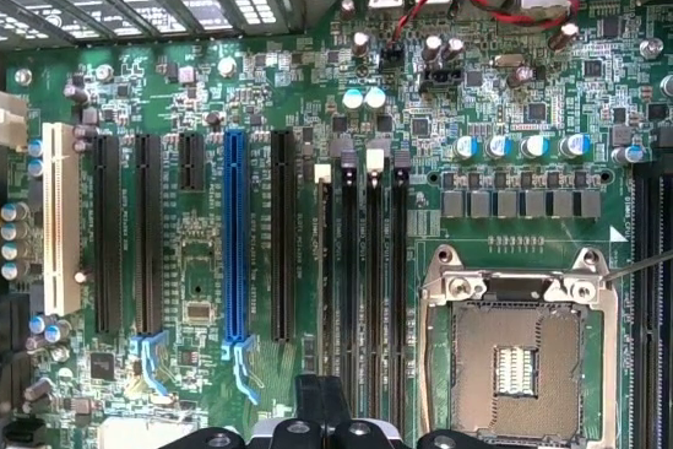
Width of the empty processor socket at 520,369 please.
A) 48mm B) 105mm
A
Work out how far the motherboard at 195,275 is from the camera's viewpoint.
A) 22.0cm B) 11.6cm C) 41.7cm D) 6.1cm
A
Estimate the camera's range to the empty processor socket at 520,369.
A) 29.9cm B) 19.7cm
B
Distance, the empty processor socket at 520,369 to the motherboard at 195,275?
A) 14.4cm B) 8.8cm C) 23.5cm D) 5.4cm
A
